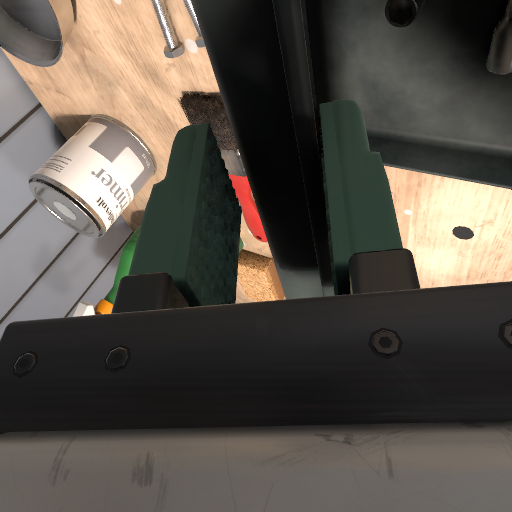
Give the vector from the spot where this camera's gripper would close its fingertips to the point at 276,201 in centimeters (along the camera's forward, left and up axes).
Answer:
(0.0, 0.0, -1.1)

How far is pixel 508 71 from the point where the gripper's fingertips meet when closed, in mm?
197

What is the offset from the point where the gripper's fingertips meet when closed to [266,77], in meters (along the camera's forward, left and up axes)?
(-0.034, 0.003, 0.012)

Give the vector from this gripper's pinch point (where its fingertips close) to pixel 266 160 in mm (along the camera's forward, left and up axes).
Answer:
(-13, 3, -2)

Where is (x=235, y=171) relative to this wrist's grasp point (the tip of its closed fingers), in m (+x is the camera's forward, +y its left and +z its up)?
(0.332, 0.028, 0.065)

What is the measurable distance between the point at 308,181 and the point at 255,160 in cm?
1.7

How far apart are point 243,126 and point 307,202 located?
28mm

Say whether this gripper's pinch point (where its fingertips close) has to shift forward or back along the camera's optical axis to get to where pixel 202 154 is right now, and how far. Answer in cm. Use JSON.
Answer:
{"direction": "back", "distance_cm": 2.0}

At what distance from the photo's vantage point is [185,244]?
9.1 cm

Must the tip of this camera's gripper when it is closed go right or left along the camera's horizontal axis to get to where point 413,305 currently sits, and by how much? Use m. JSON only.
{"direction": "right", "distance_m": 0.018}

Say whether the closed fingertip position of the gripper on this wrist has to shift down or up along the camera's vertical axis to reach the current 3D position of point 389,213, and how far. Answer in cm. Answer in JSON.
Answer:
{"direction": "down", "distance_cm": 2.0}

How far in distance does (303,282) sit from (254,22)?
100mm

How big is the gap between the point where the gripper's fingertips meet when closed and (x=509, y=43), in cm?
19.0

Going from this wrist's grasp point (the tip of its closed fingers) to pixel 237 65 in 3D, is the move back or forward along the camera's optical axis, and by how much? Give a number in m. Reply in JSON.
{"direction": "back", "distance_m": 0.035}

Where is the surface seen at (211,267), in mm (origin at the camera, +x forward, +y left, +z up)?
(104, 11, -3)

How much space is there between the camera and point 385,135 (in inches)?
13.34

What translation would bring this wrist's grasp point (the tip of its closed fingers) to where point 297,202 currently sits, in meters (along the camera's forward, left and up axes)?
(-0.001, -0.007, -0.012)

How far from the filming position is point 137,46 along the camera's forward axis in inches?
15.91

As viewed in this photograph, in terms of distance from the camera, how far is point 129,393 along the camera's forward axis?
0.216 ft

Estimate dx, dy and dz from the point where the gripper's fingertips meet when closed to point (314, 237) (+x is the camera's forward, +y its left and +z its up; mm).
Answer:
(2, -12, -22)
